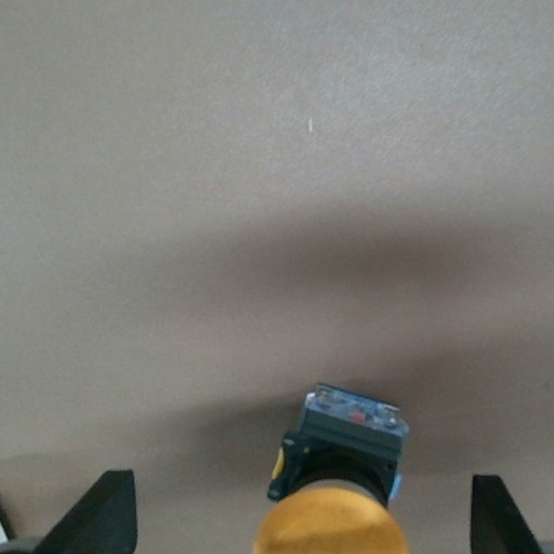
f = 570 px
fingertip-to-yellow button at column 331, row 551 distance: 2.6 cm
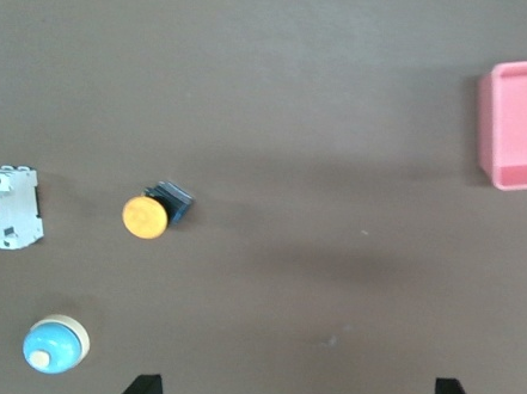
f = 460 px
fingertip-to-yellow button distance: 30.6 cm
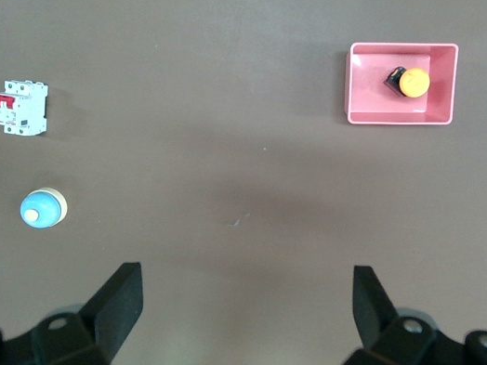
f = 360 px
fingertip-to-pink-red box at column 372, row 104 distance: 44.0 cm
